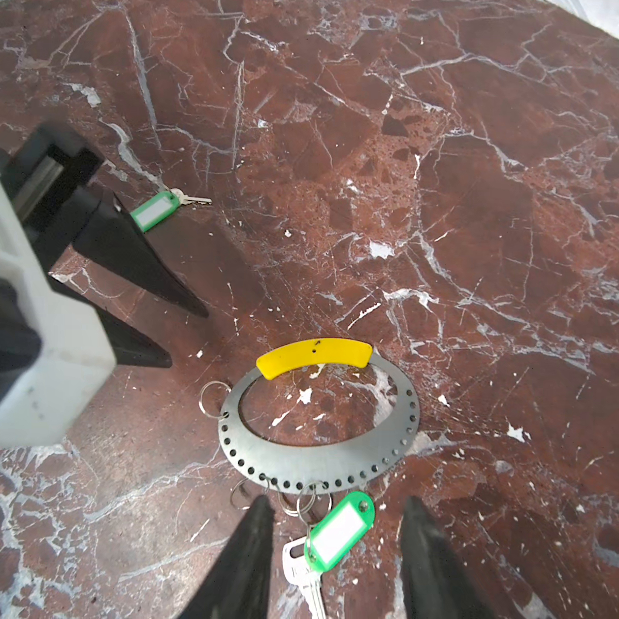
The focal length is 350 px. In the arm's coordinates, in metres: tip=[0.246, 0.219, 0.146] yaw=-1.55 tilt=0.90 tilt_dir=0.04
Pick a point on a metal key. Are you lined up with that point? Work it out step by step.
Metal key: at (298, 572)
Spot straight below the gripper: (334, 496)
Gap right in the image ≈ -0.021 m
Gap up in the image ≈ -0.038 m
Image right, in the arm's axes = (cos(yaw), sin(yaw)) = (cos(-1.55), sin(-1.55)) = (0.021, -1.000)
Image up, in the arm's axes = (-sin(yaw), cos(yaw)) = (1.000, 0.021)
Move = gap right · image right + gap up · image up = -0.021 · (0.021, -1.000) + (-0.038) · (1.000, 0.021) = (-0.038, 0.020) m
Target = tip + move = (0.246, 0.219) + (-0.038, 0.020) = (0.208, 0.239) m
Length of the move = √((-0.038)² + 0.020²) = 0.043 m
Lined up (within 0.02 m)? 0.043 ≥ 0.02, so no
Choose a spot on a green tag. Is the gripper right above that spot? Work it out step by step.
Green tag: at (343, 527)
Spot straight below the gripper: (334, 496)
Gap right in the image ≈ 0.005 m
Gap up in the image ≈ -0.015 m
Image right, in the arm's axes = (cos(yaw), sin(yaw)) = (cos(-1.55), sin(-1.55)) = (0.021, -1.000)
Image up, in the arm's axes = (-sin(yaw), cos(yaw)) = (1.000, 0.021)
Move = gap right · image right + gap up · image up = 0.005 · (0.021, -1.000) + (-0.015) · (1.000, 0.021) = (-0.015, -0.005) m
Target = tip + move = (0.246, 0.219) + (-0.015, -0.005) = (0.231, 0.214) m
Length of the move = √((-0.015)² + (-0.005)²) = 0.016 m
Lined up (within 0.02 m)? 0.016 < 0.02, so yes
